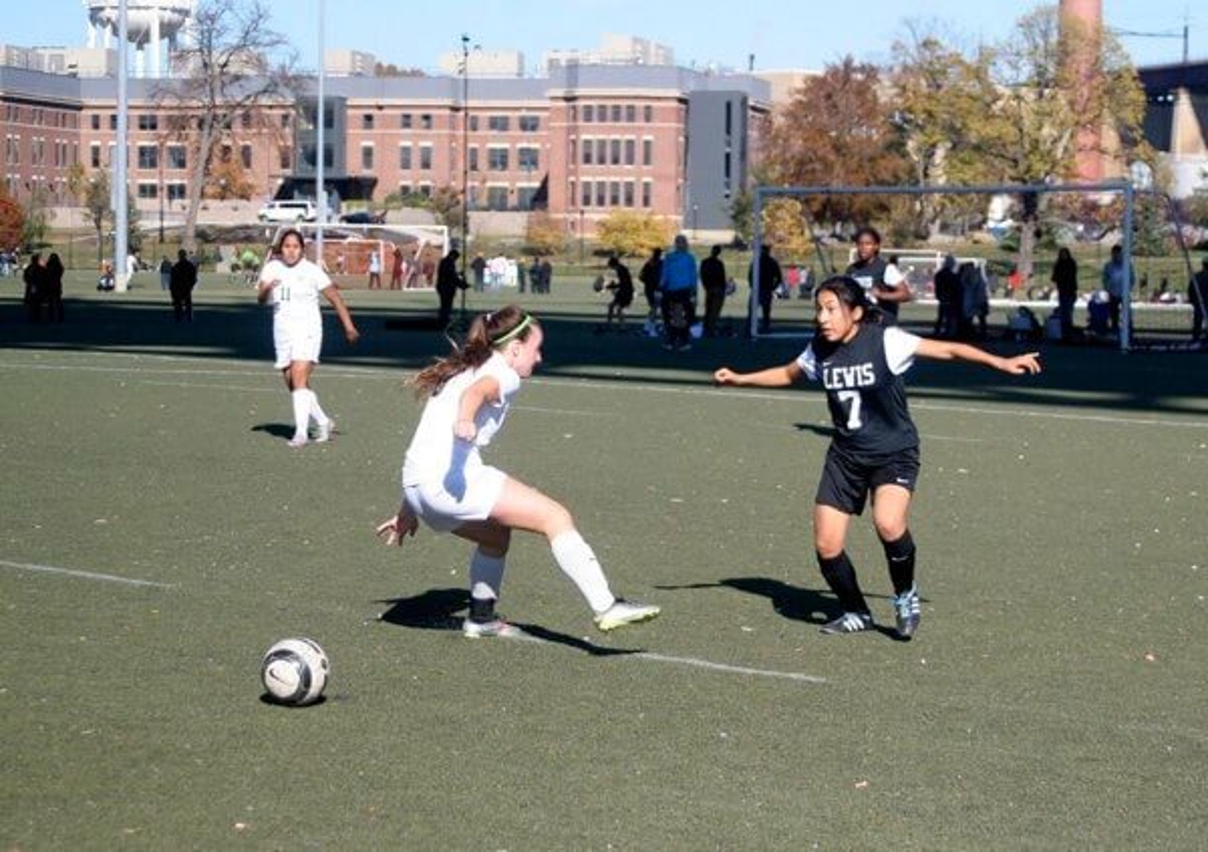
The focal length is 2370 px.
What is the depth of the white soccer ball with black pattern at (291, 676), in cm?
868.8
